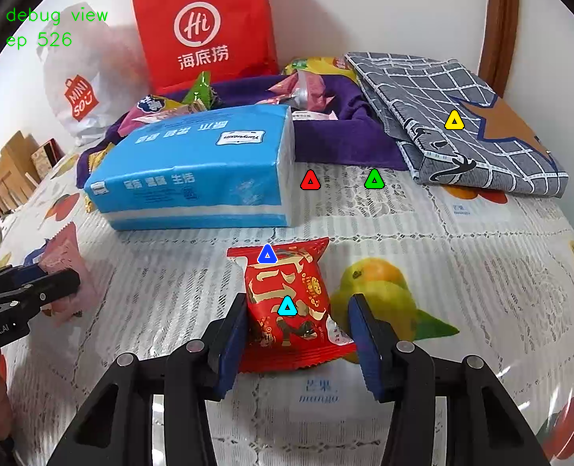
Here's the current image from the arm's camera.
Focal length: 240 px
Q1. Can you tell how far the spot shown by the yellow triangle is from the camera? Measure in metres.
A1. 0.228 metres

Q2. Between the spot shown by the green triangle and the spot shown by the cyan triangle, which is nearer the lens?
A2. the spot shown by the cyan triangle

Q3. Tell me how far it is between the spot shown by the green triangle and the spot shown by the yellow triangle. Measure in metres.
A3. 0.169 metres

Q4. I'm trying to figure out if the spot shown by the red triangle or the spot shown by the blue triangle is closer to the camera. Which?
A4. the spot shown by the blue triangle

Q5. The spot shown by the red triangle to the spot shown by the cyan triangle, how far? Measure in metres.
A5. 0.120 metres

